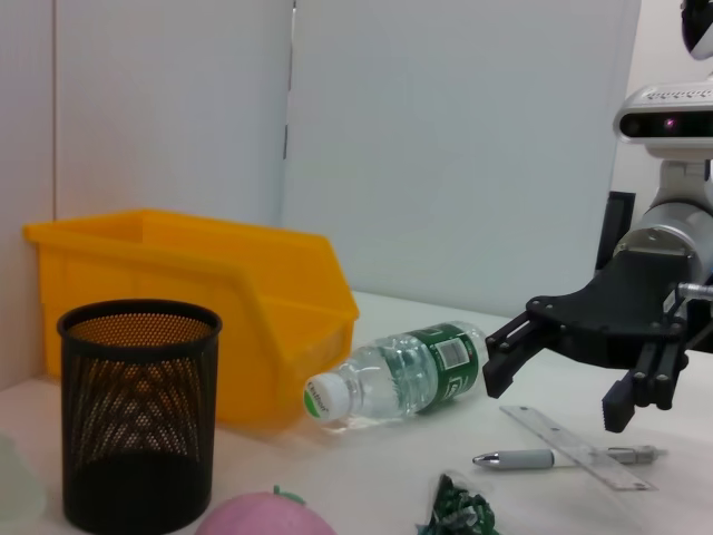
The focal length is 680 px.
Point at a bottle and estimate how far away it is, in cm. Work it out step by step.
Pixel: (401, 373)
Edge pixels: (385, 336), (406, 417)
Size in the image = sqrt((406 - 385)**2 + (417 - 336)**2) = 84 px
Actual size ~ 6.1 cm
Depth = focal length * actual size / size in the image = 680 * 6.1 / 84 = 49.4 cm
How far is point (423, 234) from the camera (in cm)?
85.3
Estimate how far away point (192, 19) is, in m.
0.65
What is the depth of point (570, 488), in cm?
43.2
